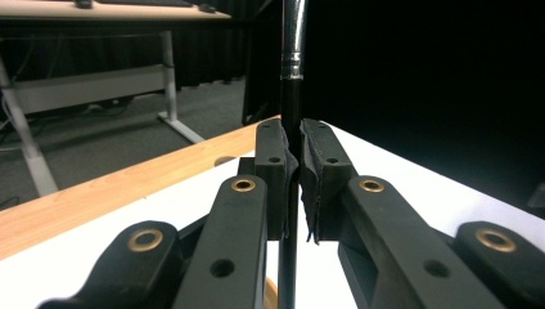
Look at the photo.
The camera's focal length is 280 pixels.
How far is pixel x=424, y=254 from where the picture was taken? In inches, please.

around 2.1in

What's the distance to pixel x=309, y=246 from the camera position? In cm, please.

around 32.0cm

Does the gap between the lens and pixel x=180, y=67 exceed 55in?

yes

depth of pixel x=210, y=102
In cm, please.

around 226.4cm

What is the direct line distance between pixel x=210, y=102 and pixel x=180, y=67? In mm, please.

around 358mm

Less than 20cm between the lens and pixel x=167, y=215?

no

